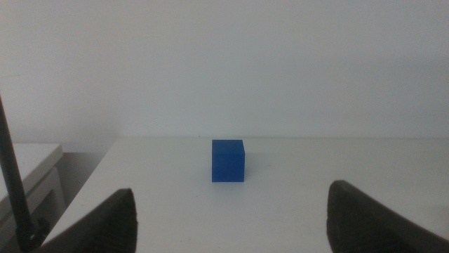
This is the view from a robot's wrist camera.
Prompt: tool tip to the blue cube @ (228, 150), distance please
I need it in centimeters. No need to be exact.
Response: around 37cm

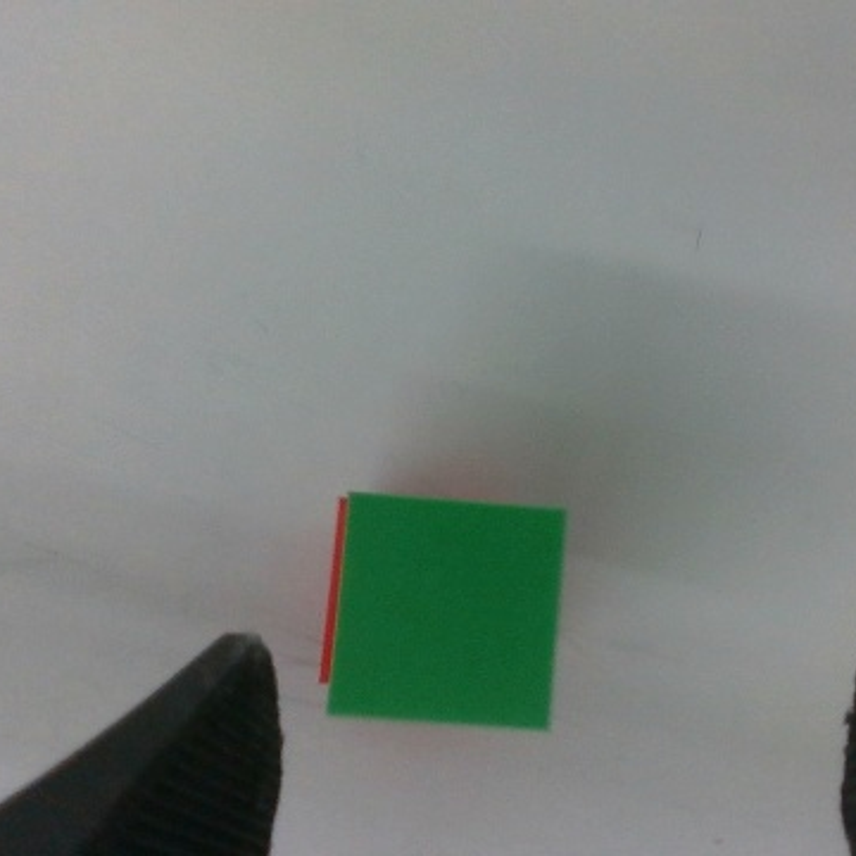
Prompt: tool tip to the green cube @ (450, 571), distance please
I need it in centimeters. No need to be exact.
Response: around 12cm

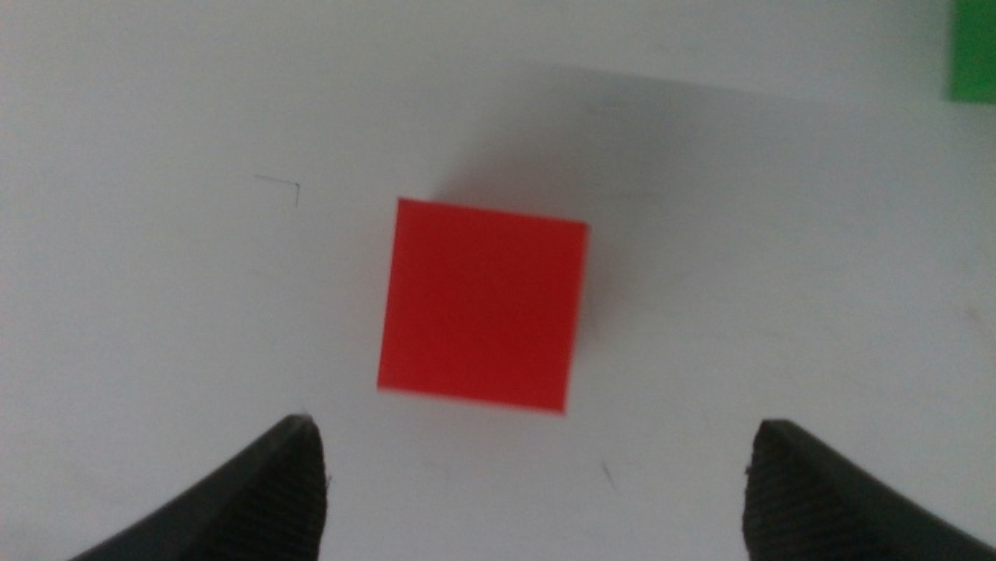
Prompt: tool tip to the red cube @ (486, 264), distance please
I need it in centimeters. No need to be exact.
Response: around 7cm

